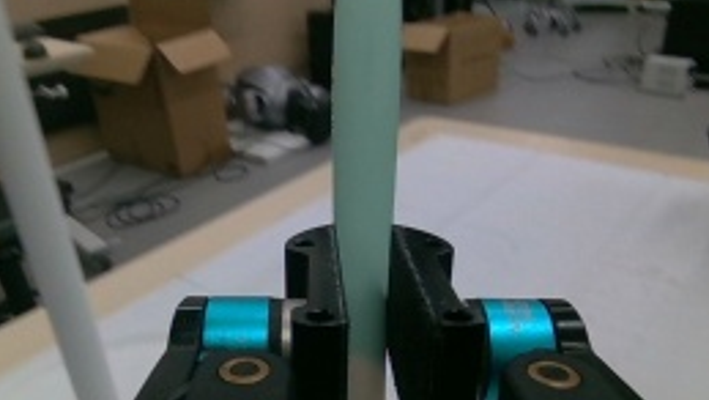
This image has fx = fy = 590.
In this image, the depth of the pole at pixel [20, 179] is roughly 8.6 inches.
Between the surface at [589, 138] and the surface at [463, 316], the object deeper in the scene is the surface at [589, 138].
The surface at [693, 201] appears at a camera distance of 22.7 inches.
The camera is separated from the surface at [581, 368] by 2.8 inches.
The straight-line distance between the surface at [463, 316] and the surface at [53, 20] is 107.8 inches.
